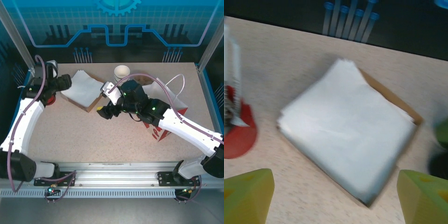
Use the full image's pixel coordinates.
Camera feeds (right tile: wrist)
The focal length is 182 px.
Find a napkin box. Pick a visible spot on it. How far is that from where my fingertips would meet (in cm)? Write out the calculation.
Where the fingertips would meet: at (335, 178), depth ≈ 9.3 cm
Napkin box: at (346, 128), depth ≈ 36.8 cm
Forward = object depth − fingertip depth = 36.8 − 9.3 = 27.5 cm
Right of the fingertips ≈ 2.8 cm
Down from the fingertips ≈ 0.0 cm
Total distance = √(forward² + right² + down²) = √(27.5² + 2.8² + 0.0²) = 27.6 cm
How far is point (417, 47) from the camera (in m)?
0.507
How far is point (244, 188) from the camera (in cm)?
6.9
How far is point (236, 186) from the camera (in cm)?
7.1
